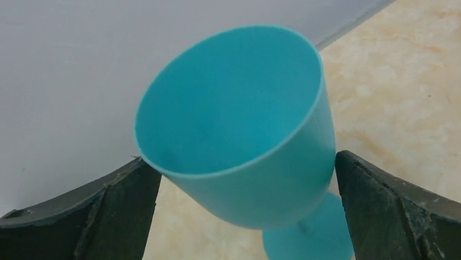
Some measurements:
Question: Say whether the frosted cup is less than 0.51 in from the pincer tips.
1. No
2. Yes
Answer: 1

